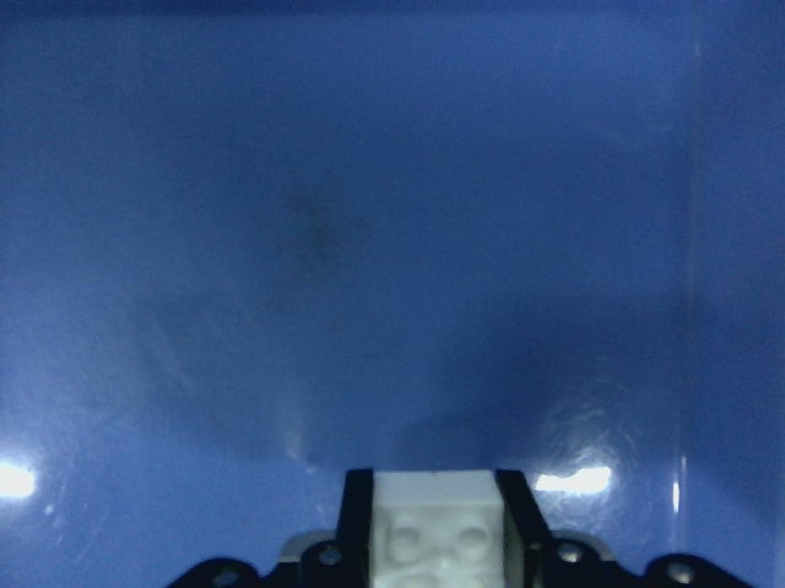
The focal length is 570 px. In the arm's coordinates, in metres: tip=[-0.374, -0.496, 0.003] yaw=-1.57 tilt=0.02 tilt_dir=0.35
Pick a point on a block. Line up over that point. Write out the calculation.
Block: at (437, 523)
Spot straight below the gripper: (439, 499)
Offset right in the picture ≈ -0.002 m
Offset up in the picture ≈ 0.002 m
Picture right, in the arm's axes = (cos(yaw), sin(yaw)) = (cos(-1.57), sin(-1.57)) = (0.001, -1.000)
Picture up, in the arm's axes = (-sin(yaw), cos(yaw)) = (1.000, 0.001)
Move = offset right * picture right + offset up * picture up = -0.002 * (0.001, -1.000) + 0.002 * (1.000, 0.001) = (0.002, 0.002) m
Goal = tip + move = (-0.374, -0.496) + (0.002, 0.002) = (-0.372, -0.494) m
Distance to move = sqrt(0.002^2 + 0.002^2) = 0.003 m
Lined up already (within 0.02 m)? 0.003 < 0.02, so yes
